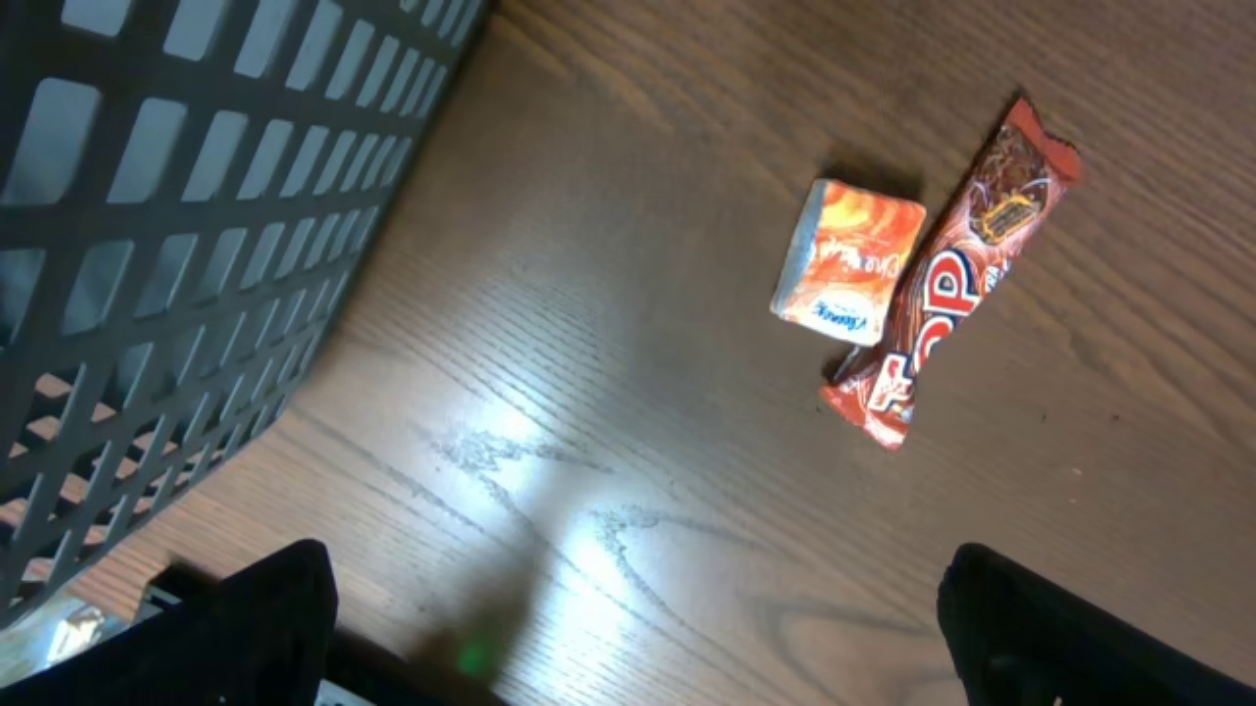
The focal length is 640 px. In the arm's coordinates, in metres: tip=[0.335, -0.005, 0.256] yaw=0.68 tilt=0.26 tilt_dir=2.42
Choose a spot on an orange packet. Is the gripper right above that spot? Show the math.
Orange packet: at (856, 228)
Spot straight below the gripper: (652, 317)
Offset right in the picture ≈ 0.098 m
Offset up in the picture ≈ 0.049 m
Picture right, in the arm's axes = (cos(yaw), sin(yaw)) = (cos(0.68), sin(0.68)) = (0.778, 0.629)
Picture up, in the arm's axes = (-sin(yaw), cos(yaw)) = (-0.629, 0.778)
Move = offset right × picture right + offset up × picture up = 0.098 × (0.778, 0.629) + 0.049 × (-0.629, 0.778) = (0.045, 0.100) m
New position = tip + move = (0.335, -0.005) + (0.045, 0.100) = (0.380, 0.095) m
Length of the move = √(0.045² + 0.100²) = 0.110 m
Lined up (within 0.02 m)? 0.110 ≥ 0.02, so no
